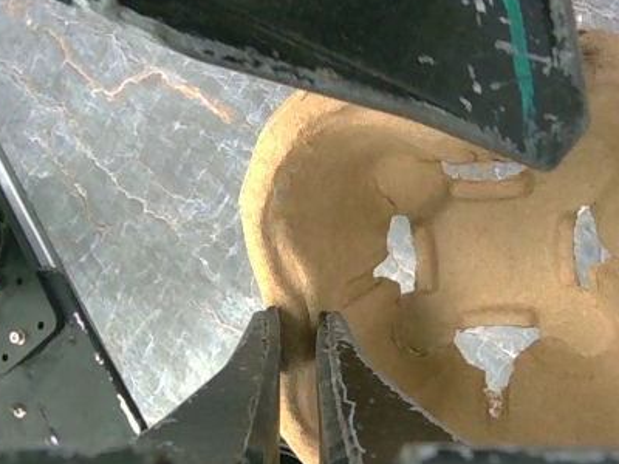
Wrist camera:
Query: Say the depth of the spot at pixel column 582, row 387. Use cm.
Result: 15.3 cm
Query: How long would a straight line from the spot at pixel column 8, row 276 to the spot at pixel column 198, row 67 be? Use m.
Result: 0.208 m
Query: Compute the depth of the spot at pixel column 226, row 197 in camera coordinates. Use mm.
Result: 444 mm
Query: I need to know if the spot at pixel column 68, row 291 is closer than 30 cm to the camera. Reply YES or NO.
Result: NO
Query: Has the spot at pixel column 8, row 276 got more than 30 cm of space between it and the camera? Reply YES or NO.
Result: YES
